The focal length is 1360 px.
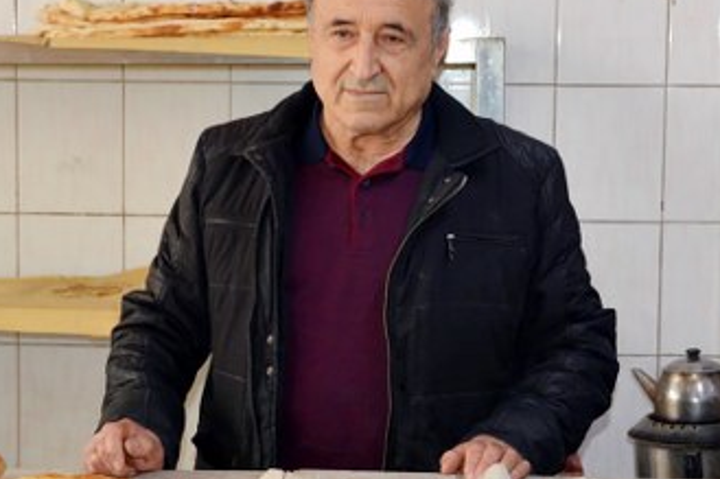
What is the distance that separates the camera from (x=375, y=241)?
88.4 inches

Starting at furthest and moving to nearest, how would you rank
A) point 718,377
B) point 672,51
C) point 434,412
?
point 672,51
point 718,377
point 434,412

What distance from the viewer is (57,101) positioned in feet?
11.4

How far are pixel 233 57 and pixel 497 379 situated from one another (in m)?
1.06

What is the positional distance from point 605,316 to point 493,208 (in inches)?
10.3

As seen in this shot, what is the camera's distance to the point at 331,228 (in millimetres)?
2267

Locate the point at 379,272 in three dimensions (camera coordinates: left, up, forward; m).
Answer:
(-0.03, -0.05, 2.23)

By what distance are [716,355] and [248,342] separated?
1.65 m

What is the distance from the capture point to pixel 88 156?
3.48 m

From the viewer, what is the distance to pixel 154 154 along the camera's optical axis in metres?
3.48

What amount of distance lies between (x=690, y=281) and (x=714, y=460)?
90 cm

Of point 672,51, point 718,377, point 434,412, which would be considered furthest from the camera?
point 672,51

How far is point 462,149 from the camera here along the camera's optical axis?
2.26 m

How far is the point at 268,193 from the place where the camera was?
2242 millimetres

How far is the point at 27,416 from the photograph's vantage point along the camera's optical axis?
3.52m

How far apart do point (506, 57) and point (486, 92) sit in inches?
12.7

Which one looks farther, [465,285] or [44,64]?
[44,64]

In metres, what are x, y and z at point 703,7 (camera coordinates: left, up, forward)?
(-0.85, 0.57, 3.39)

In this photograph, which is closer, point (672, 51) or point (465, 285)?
point (465, 285)

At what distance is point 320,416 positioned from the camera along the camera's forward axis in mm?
2217

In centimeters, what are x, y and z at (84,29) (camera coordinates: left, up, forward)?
(61, 46, 300)

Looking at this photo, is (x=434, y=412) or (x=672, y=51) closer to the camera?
(x=434, y=412)

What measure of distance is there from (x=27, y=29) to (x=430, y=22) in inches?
60.4
